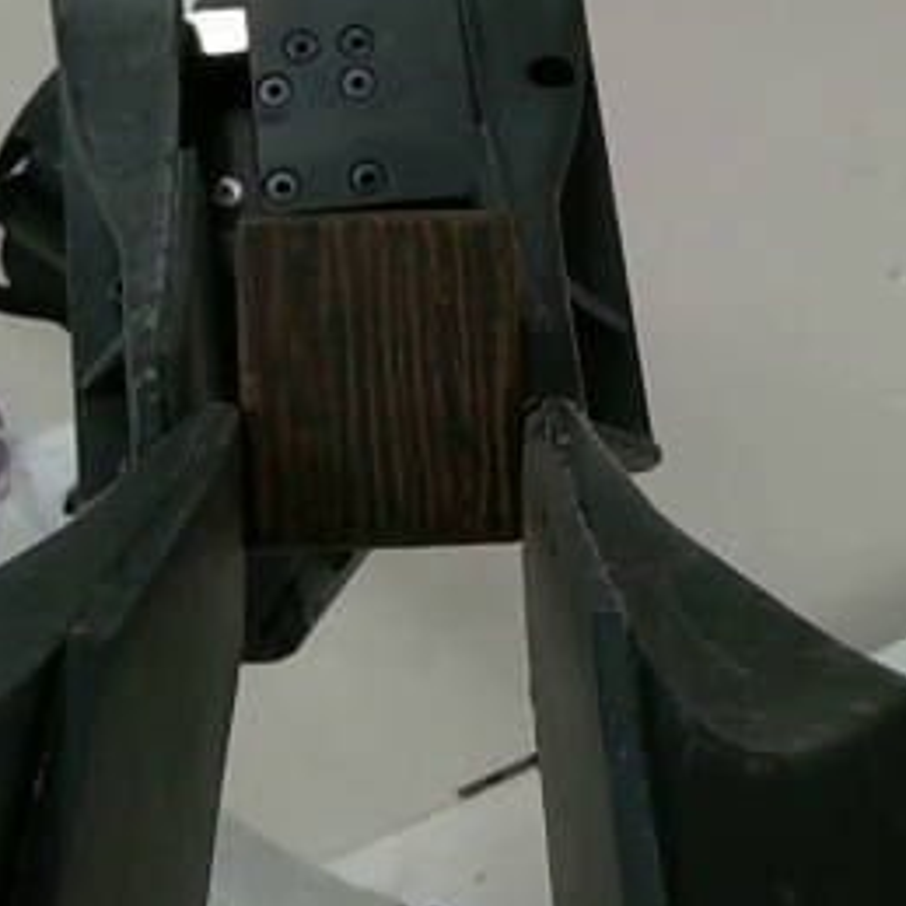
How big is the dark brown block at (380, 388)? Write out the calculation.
Actual size ≈ 3.5 cm
Opposite edges: (373, 216), (388, 545)
Apparent size = √((388 - 373)² + (545 - 216)²) = 329 px
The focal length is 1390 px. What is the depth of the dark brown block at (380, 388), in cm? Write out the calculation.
Distance = focal length × actual size / apparent size = 1390 × 3.5 / 329 = 14.8 cm
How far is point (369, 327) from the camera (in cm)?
14.9
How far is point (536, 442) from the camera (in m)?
0.13
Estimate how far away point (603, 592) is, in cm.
9.2
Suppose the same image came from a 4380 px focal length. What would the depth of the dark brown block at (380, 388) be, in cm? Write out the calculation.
Distance = focal length × actual size / apparent size = 4380 × 3.5 / 329 = 46.6 cm
